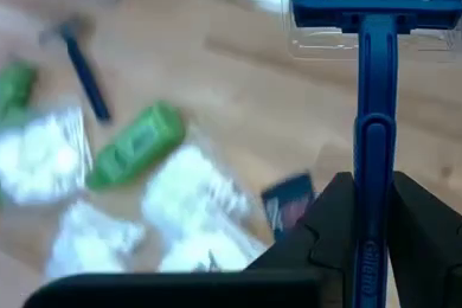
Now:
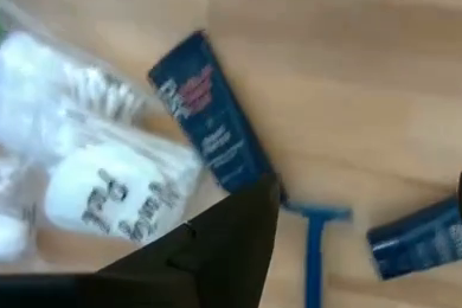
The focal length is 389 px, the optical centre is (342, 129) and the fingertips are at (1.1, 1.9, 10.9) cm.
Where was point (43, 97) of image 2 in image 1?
[193, 192]
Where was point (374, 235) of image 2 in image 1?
out of view
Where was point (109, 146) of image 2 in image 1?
[220, 236]
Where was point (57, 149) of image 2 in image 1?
[185, 229]
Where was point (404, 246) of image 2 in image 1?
out of view
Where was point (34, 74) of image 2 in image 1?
[193, 174]
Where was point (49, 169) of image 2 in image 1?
[172, 242]
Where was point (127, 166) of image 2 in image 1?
[227, 253]
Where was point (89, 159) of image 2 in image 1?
[204, 242]
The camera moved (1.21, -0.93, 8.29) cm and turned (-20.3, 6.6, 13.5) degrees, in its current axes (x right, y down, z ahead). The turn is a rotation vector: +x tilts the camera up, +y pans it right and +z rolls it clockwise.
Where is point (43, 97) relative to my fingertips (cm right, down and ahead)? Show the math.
Match in image 1: (193, 192)
Lens distortion: small
Corrected for the turn = (193, 192) rotated by (20.3, -6.6, -13.5) degrees = (144, 94)
Disparity in x = 144 - 43 = 101 px
Pixels from centre = 144 - 342 = -198 px
Depth = (focal length * move right - pixels from centre * move ahead) / disparity = (389 * 1.21 - (-198) * 8.29) / 101 = (470.69 - (-1641.42)) / 101 = 2112.11 / 101 = 20.9 cm
Right of the camera: about -16.3 cm
Down from the camera: about -1.8 cm
Offset = (right, down, depth) - fingertips = (-16.3, -1.8, 20.9) - (1.1, 1.9, 10.9) = (-17.4, -3.7, 10.0) cm
Between the fingers? no
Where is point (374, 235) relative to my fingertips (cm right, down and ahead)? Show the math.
Match in image 1: out of view, so can't triangulate
Estimated depth: about 20.9 cm
Right of the camera = (x - centre x) * depth / focal length = (374 - 342) * 20.9 / 389 = 1.7 cm
Down from the camera = (y - centre y) * depth / focal length = (235 - 129) * 20.9 / 389 = 5.7 cm
Offset = (right, down, depth) - fingertips = (1.7, 5.7, 20.9) - (1.1, 1.9, 10.9) = (0.6, 3.8, 10.0) cm
Between the fingers? no
